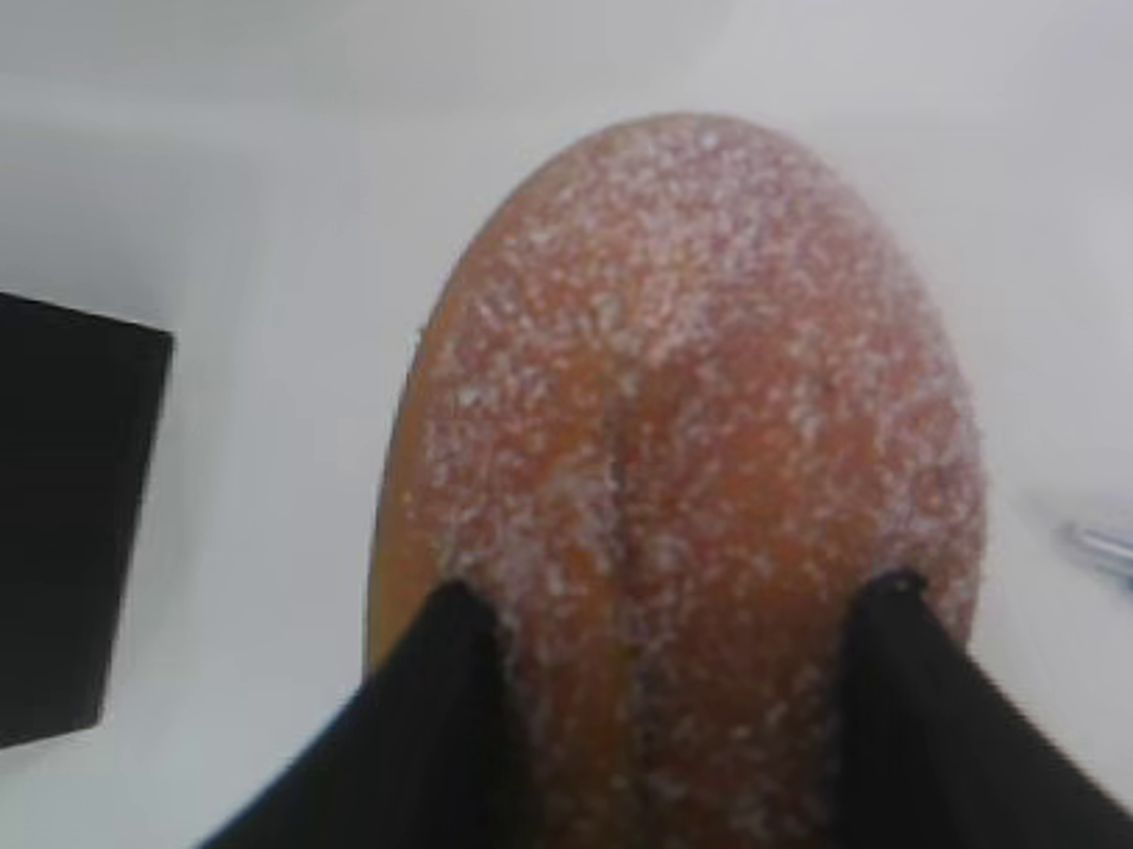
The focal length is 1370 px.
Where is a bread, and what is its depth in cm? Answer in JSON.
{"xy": [688, 413], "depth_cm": 11.3}
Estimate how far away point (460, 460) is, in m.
0.115
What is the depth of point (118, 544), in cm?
23.7
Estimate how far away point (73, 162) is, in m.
0.251
